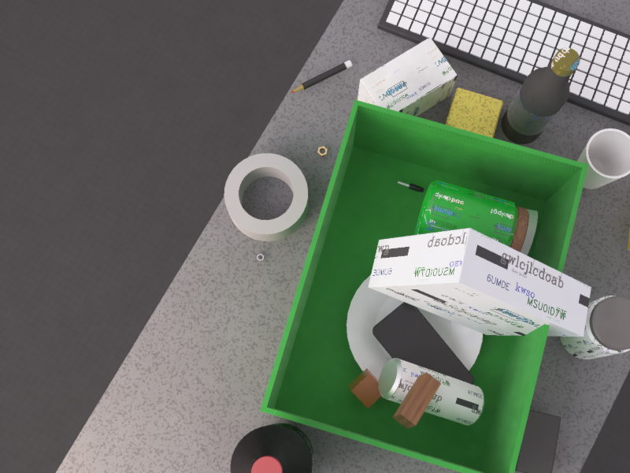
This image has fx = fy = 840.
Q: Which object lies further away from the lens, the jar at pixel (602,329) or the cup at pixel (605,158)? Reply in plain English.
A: The cup sits farther back.
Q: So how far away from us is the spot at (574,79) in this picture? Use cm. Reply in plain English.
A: The depth is 121.7 centimeters.
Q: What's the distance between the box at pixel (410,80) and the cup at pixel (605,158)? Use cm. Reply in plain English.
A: I'd say 30.2 centimeters.
